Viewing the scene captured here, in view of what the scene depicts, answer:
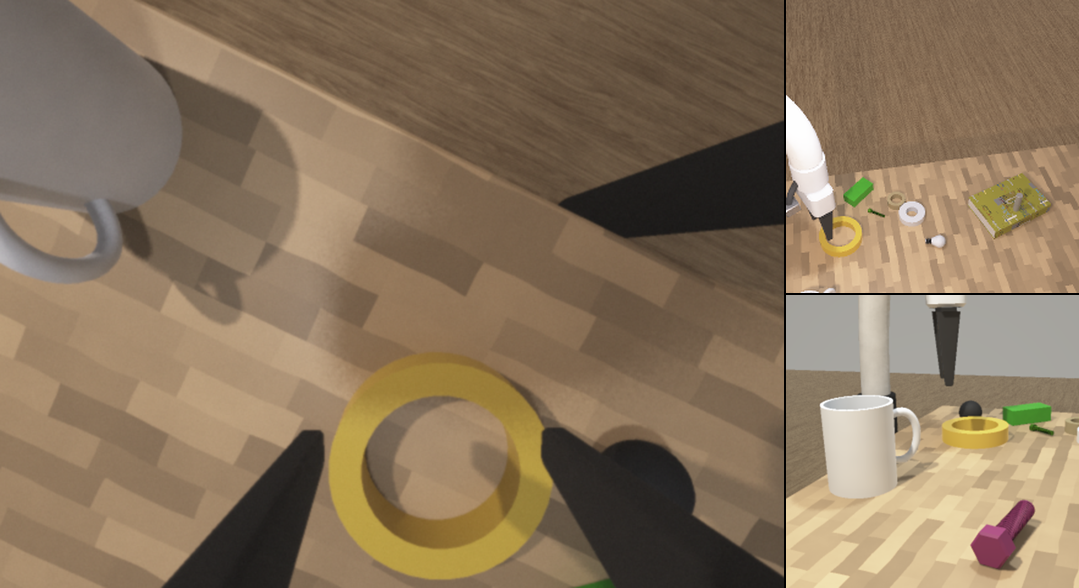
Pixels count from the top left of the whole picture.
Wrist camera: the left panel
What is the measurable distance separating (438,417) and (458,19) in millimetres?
833

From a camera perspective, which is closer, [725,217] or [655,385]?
[655,385]

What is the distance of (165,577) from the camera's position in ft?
0.788

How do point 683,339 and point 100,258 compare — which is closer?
point 100,258

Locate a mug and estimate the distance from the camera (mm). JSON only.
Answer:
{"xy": [76, 129], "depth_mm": 154}

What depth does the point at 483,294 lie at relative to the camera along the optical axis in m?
0.225

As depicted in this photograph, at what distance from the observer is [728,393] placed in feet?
0.747

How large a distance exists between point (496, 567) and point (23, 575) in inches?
10.23

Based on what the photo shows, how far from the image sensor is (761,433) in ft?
0.752

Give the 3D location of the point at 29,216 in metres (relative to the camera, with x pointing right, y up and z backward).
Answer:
(-0.187, 0.040, -0.225)

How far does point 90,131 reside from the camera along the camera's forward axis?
16.1 centimetres

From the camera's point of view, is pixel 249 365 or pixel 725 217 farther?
pixel 725 217

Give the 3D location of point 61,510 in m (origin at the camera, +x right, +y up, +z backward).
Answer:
(-0.181, -0.118, -0.238)

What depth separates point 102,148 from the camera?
6.69 inches

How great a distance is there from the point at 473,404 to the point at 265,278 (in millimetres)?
127

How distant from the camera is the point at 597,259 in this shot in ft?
0.731

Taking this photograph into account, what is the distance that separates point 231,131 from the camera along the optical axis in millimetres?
220

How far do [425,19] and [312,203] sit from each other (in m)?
0.767
